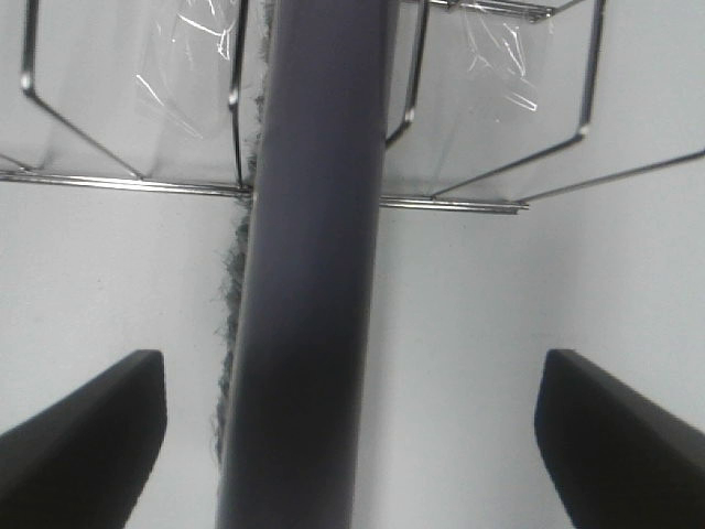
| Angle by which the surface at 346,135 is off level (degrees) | 12 degrees |
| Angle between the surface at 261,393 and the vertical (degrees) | 44 degrees |
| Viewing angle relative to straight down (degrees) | 9 degrees |
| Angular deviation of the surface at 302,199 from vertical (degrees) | 66 degrees |
